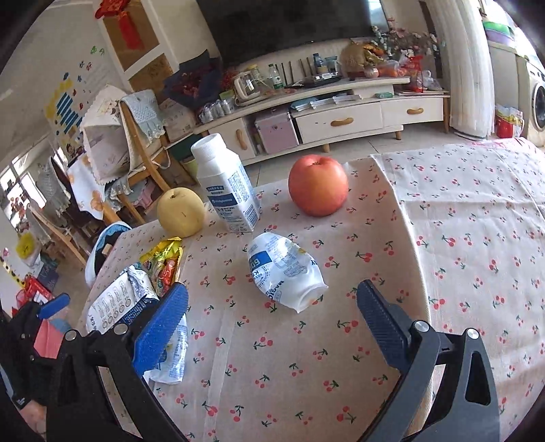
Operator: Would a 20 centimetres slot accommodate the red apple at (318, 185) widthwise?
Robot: Yes.
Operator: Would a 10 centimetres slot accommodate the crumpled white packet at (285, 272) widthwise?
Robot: Yes.
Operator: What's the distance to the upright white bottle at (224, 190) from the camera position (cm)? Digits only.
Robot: 24.1
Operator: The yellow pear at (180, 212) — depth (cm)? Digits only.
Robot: 29.3
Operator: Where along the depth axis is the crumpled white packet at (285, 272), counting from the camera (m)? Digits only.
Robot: 0.199
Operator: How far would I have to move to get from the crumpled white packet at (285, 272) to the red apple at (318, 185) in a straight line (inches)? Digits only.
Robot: 4.2
